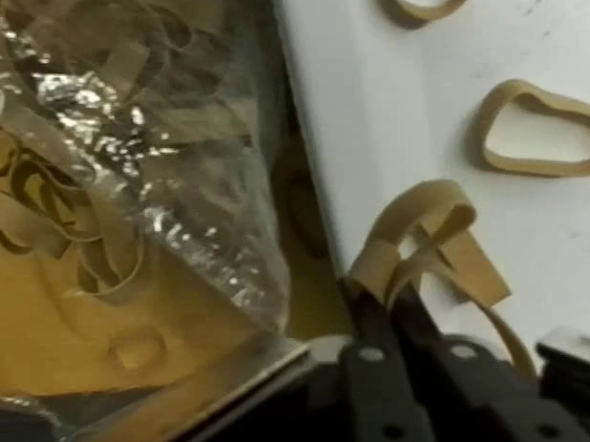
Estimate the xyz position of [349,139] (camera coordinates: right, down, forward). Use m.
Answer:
(0.019, -0.029, 0.253)

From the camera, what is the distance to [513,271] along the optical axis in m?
0.28

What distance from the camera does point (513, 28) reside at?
23.6 centimetres

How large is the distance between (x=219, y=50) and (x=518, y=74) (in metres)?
0.11

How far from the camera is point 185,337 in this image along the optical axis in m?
0.49

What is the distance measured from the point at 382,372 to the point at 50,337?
0.43 metres

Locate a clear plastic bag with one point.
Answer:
[184,198]

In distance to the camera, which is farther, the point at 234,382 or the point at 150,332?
the point at 150,332

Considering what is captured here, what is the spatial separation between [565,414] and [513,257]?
0.18 m

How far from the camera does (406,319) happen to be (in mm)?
145

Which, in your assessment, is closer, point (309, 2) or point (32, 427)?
point (309, 2)

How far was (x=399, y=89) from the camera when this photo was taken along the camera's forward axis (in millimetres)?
245

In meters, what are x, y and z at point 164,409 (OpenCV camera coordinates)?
(-0.020, 0.029, 0.107)

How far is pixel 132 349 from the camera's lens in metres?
0.50

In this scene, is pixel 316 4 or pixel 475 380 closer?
pixel 475 380

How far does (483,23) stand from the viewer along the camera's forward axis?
235 millimetres

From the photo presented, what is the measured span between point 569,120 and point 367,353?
0.521ft

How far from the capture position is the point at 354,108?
0.25 m
